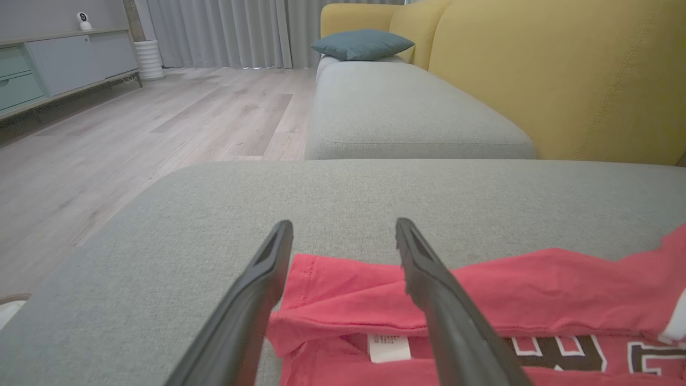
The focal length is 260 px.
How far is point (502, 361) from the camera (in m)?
0.053
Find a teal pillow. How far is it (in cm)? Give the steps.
Position in the image: (365, 44)
Edge pixels: (312, 44), (414, 44)
Apparent span = 414 - 312 = 102 px
True span ≈ 63.9 cm
Depth = focal length * true span / apparent span = 260 * 63.9 / 102 = 162.9 cm
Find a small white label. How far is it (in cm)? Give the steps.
Position in the image: (389, 346)
Edge pixels: (368, 349), (409, 347)
Apparent span = sqrt((409 - 368)^2 + (349 - 347)^2) = 41 px
True span ≈ 2.6 cm
Depth = focal length * true span / apparent span = 260 * 2.6 / 41 = 16.5 cm
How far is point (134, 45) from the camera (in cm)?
230.8
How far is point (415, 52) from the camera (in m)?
1.603
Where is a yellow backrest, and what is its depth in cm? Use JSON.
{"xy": [572, 63], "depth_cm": 56.2}
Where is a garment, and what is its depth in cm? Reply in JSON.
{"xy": [551, 292], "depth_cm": 18.5}
